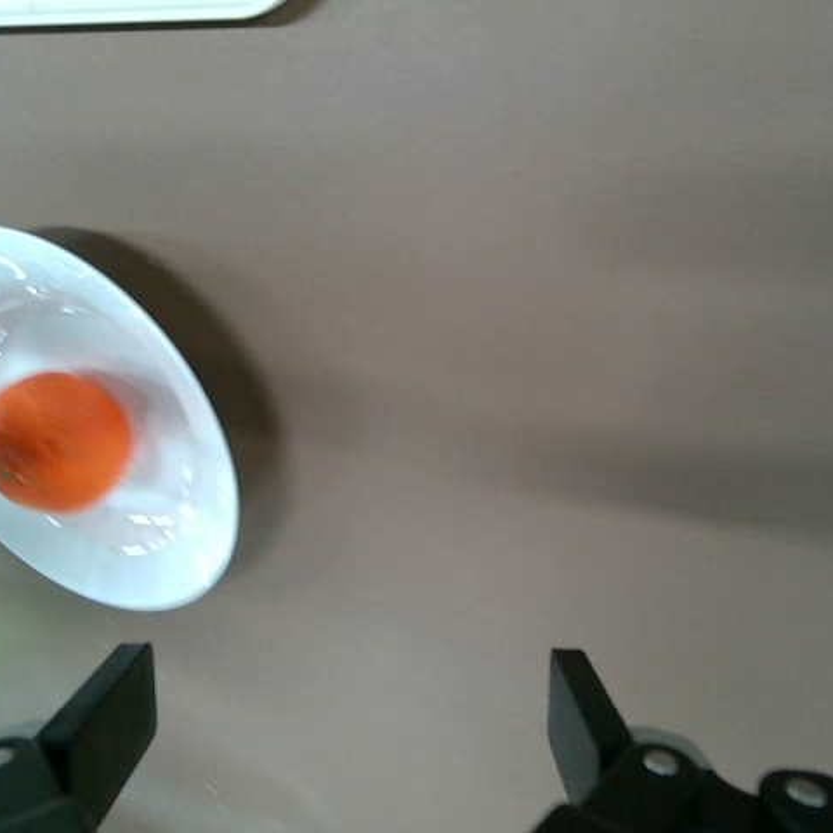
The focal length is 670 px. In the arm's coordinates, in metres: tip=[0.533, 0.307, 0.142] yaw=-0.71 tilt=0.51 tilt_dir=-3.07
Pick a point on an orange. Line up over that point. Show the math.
Orange: pixel (54, 441)
Where the gripper would land: (496, 420)
Gap right in the picture ~ -0.208 m
Gap up in the picture ~ -0.027 m
Picture right, in the arm's axes = (cos(yaw), sin(yaw)) = (cos(-0.71), sin(-0.71)) = (0.758, -0.652)
Picture up, in the arm's axes = (-sin(yaw), cos(yaw)) = (0.652, 0.758)
Move = gap right * picture right + gap up * picture up = -0.208 * (0.758, -0.652) + (-0.027) * (0.652, 0.758) = (-0.175, 0.115) m
Goal = tip + move = (0.533, 0.307) + (-0.175, 0.115) = (0.358, 0.422) m
Distance to move = sqrt((-0.175)**2 + 0.115**2) = 0.209 m
Lined up already (within 0.02 m)? 0.209 >= 0.02, so no
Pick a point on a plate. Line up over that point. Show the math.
Plate: pixel (174, 511)
Where the gripper would land: (496, 420)
Gap right in the picture ~ -0.171 m
Gap up in the picture ~ -0.079 m
Picture right, in the arm's axes = (cos(yaw), sin(yaw)) = (cos(-0.71), sin(-0.71)) = (0.758, -0.652)
Picture up, in the arm's axes = (-sin(yaw), cos(yaw)) = (0.652, 0.758)
Move = gap right * picture right + gap up * picture up = -0.171 * (0.758, -0.652) + (-0.079) * (0.652, 0.758) = (-0.181, 0.052) m
Goal = tip + move = (0.533, 0.307) + (-0.181, 0.052) = (0.352, 0.359) m
Distance to move = sqrt((-0.181)**2 + 0.052**2) = 0.188 m
Lined up already (within 0.02 m)? 0.188 >= 0.02, so no
